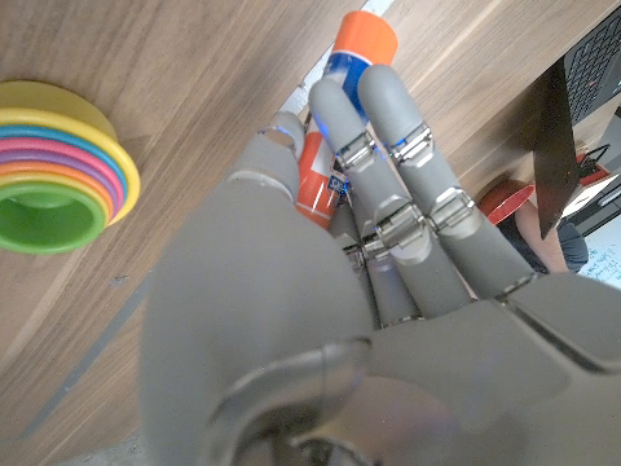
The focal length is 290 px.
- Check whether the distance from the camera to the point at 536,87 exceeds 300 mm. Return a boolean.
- true
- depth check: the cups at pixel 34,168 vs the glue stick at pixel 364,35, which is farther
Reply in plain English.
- I'd go with the cups.
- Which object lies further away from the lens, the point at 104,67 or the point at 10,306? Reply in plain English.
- The farther one is the point at 10,306.
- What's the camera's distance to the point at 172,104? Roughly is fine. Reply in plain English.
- It's roughly 221 mm from the lens.
